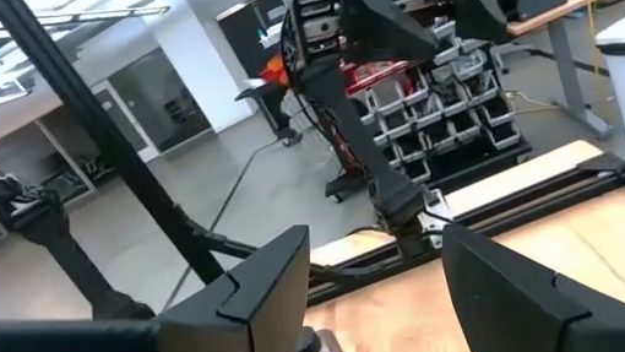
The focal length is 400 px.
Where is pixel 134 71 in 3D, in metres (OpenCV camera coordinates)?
(-2.301, -1.350, 5.250)

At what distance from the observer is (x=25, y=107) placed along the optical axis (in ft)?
15.799

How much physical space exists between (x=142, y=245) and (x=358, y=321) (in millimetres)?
3831

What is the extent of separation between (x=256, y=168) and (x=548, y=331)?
4490 millimetres

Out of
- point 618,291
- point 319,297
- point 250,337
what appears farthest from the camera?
point 319,297

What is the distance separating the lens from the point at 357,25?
287 millimetres

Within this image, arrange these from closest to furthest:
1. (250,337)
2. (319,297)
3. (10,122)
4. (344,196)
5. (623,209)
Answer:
(250,337) → (623,209) → (319,297) → (344,196) → (10,122)

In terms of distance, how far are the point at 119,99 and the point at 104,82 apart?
0.266 meters

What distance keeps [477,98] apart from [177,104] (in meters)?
4.281

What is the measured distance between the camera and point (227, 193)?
13.880 ft

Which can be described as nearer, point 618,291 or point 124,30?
point 618,291

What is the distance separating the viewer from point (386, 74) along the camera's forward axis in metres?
2.212

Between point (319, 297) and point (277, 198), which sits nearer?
point (319, 297)

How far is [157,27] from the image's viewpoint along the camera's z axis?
5123 millimetres

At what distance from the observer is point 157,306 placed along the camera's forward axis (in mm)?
2841

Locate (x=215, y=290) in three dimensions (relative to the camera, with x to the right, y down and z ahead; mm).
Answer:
(-17, 19, 69)

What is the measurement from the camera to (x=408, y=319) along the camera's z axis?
616mm

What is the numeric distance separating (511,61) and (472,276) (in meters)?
4.185

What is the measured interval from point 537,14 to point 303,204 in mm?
1996

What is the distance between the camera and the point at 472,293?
0.280ft

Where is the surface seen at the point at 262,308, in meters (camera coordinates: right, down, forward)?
(-0.008, 0.021, 0.064)

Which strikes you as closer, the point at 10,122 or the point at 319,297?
the point at 319,297

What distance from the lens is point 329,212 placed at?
2798 mm
